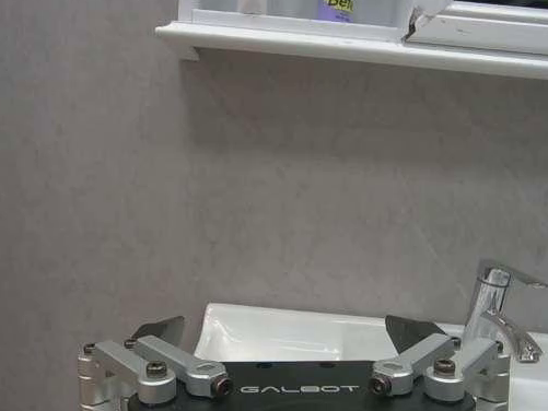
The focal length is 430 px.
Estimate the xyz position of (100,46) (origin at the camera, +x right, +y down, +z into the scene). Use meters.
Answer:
(-0.252, -0.230, 0.626)

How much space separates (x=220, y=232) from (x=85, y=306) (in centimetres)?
25.1

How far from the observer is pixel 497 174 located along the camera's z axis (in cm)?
64.7

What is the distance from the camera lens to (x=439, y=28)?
1.690 feet

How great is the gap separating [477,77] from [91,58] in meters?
0.558

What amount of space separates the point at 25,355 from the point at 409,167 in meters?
0.684

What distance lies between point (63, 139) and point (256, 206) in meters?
0.306

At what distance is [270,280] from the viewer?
2.191ft

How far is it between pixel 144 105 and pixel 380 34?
1.114 ft

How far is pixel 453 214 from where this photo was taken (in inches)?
25.78

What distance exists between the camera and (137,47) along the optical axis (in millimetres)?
626

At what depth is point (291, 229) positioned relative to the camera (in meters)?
0.658

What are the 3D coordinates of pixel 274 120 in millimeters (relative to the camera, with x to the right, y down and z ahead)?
(0, -123, 637)

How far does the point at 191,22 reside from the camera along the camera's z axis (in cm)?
52.6

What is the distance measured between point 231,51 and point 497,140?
1.337 feet

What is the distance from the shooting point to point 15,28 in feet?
2.047

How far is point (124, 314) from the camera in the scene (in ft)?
2.220

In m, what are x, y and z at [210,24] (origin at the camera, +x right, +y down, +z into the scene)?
(-0.077, -0.218, 0.526)
